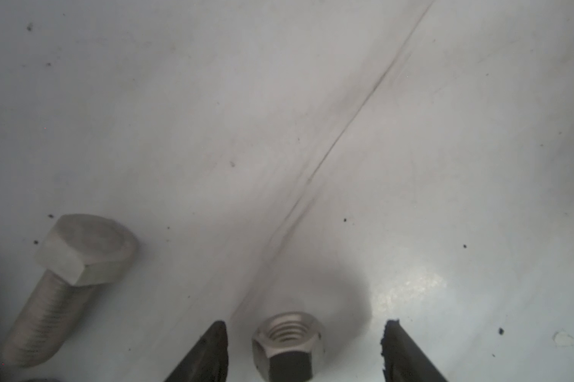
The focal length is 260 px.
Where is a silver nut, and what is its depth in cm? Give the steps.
Position in the image: (288, 350)
Endpoints: (252, 350), (324, 347)
Size in pixels = sqrt((324 - 252)^2 + (350 - 347)^2) = 72 px
Actual size ≈ 2.5 cm
Depth = focal length * actual size / size in pixels = 260 * 2.5 / 72 = 9.0 cm
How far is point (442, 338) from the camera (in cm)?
11.0
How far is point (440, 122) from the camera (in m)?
0.105
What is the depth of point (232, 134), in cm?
10.0
